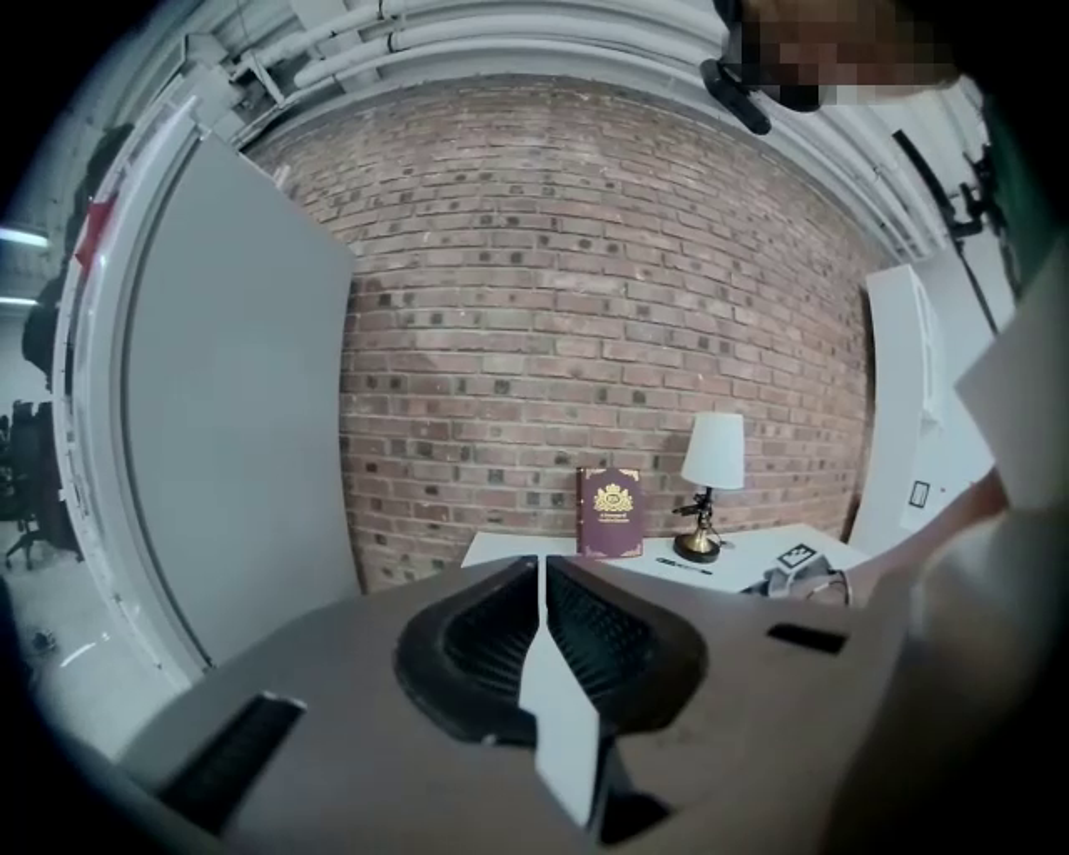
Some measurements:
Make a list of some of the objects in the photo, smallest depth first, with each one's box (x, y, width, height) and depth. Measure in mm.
1. table lamp: [673, 412, 72, 151]; 512 mm
2. maroon book: [576, 468, 69, 90]; 586 mm

